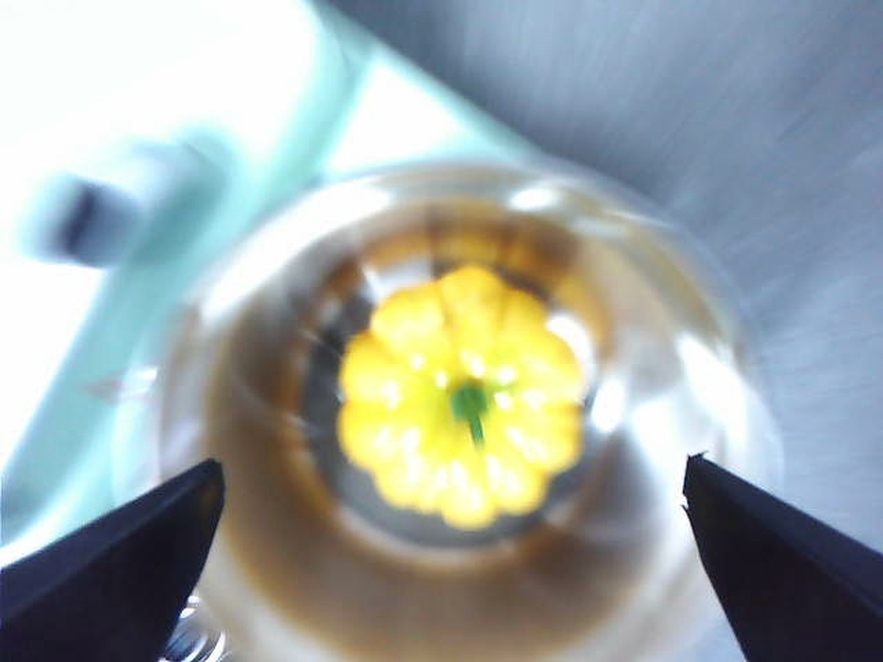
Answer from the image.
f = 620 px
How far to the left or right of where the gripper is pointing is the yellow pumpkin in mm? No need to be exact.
3 mm to the right.
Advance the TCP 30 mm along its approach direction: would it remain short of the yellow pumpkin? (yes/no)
Yes.
